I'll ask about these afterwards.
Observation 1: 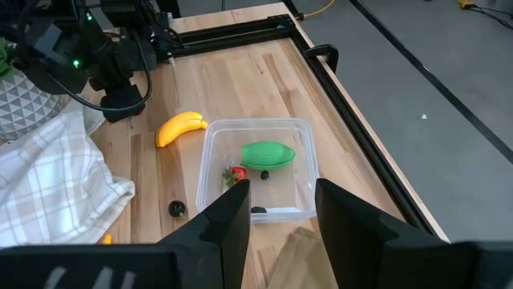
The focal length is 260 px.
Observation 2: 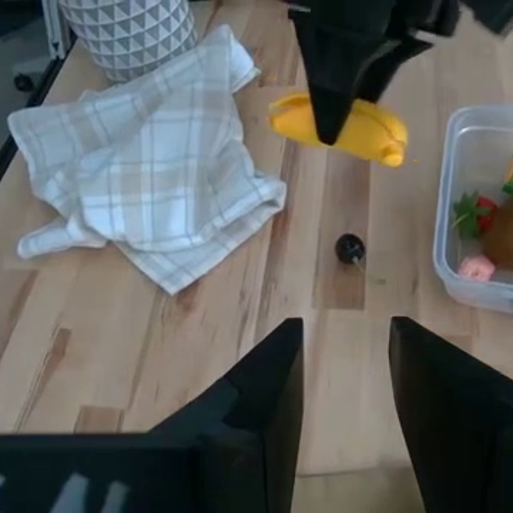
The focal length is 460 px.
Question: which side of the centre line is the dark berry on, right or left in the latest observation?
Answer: Right

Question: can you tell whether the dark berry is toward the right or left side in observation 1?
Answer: Left

